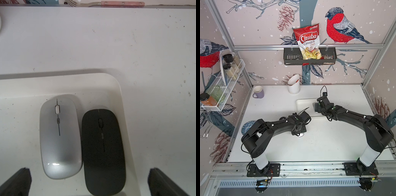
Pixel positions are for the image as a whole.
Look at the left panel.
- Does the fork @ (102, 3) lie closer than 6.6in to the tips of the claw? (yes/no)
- no
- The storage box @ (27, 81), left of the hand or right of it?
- left
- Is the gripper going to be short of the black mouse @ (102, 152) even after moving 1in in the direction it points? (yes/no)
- yes
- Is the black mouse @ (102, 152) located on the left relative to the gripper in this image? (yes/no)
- no
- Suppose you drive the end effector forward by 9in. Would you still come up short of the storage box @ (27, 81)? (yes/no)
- no
